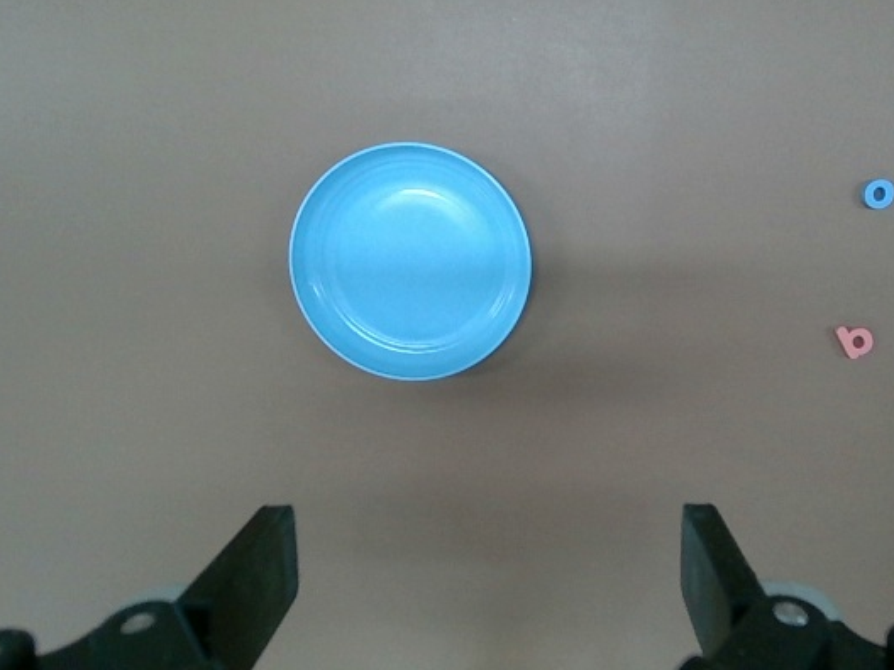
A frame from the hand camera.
the blue plate near (410, 258) along-axis offset from the fingertips ... 391 mm
offset from gripper axis to the blue plate near (410, 258) ... 92 mm to the left / 39 mm up
